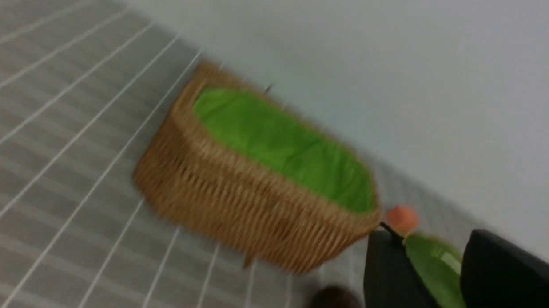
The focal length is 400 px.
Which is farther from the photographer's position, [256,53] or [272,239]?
[256,53]

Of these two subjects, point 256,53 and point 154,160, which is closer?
point 154,160

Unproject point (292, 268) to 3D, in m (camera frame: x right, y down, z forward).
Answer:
(0.020, 0.124, 0.429)

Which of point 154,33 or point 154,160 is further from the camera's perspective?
point 154,33

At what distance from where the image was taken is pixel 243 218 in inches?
15.25

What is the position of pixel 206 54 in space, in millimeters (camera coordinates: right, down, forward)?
(-104, -153, 619)

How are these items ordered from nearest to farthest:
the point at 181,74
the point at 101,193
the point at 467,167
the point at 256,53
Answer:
the point at 101,193, the point at 181,74, the point at 256,53, the point at 467,167

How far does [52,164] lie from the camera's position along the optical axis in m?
0.367

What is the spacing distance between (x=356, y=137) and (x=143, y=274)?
1.490ft

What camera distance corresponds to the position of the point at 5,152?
13.81 inches

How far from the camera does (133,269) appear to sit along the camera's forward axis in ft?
1.137

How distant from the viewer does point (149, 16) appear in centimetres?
60.2

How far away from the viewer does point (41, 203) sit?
0.340m

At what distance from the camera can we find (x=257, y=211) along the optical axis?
380mm

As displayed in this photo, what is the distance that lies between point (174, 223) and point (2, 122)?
180mm

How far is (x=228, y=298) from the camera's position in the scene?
37.8 cm

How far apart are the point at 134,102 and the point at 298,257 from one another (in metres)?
0.259

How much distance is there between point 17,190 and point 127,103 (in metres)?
0.163

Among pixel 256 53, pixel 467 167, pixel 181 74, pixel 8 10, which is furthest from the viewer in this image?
pixel 467 167

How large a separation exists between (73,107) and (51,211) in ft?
0.421

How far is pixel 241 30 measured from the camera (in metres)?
0.608

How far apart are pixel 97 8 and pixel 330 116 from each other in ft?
1.256

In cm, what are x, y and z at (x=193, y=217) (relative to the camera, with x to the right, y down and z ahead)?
(-7.8, 6.2, 38.8)
